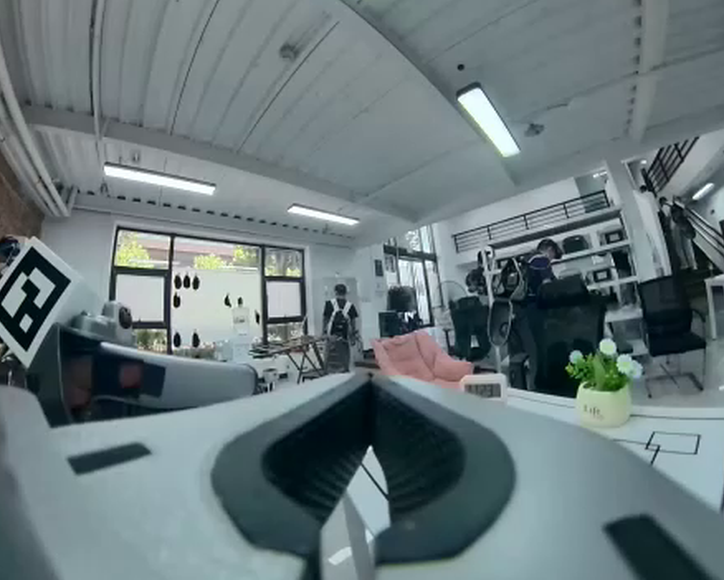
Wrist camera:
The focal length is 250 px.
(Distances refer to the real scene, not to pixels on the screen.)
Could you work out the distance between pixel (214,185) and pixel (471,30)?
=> A string stretched from pixel (214,185) to pixel (471,30) would measure 2.82 meters.
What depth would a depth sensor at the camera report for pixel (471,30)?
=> The distance from the camera to pixel (471,30) is 1.11 meters.
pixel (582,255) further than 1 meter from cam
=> Yes
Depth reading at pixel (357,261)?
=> The estimated depth of pixel (357,261) from the camera is 5.40 meters.
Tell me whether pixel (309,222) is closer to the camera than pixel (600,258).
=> No
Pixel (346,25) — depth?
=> The camera sees pixel (346,25) at a depth of 1.07 meters.
